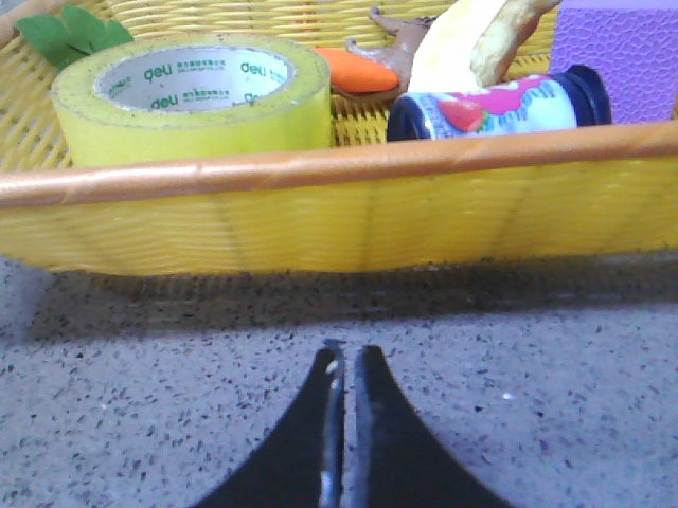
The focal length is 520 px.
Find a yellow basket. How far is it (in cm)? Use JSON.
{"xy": [319, 217], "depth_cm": 15.0}
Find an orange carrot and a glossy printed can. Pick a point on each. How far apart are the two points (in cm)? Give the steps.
Orange carrot: at (359, 71), depth ≈ 30.0 cm
Glossy printed can: at (498, 103), depth ≈ 19.9 cm
Gap in the image plane ≈ 6.7 cm
Depth gap = 30.0 − 19.9 = 10.1 cm
Distance = √(gap in the image plane² + depth gap²) = √(6.7² + 10.1²) = 12.1 cm
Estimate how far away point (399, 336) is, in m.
0.18
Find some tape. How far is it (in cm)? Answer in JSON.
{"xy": [192, 97], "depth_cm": 26.2}
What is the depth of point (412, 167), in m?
0.13
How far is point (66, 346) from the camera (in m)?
0.18
